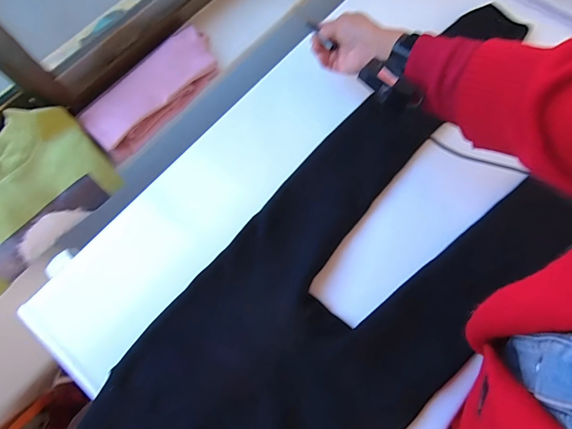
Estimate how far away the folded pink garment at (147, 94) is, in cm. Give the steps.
Edge pixels: (96, 141), (208, 40)
Actual size: about 26.9 cm
Size in pixels = sqrt((208 - 96)^2 + (141 - 40)^2) = 151 px
Focal length: about 350 px
Distance from the camera = focal length * actual size / size in pixels = 350 * 26.9 / 151 = 62.4 cm
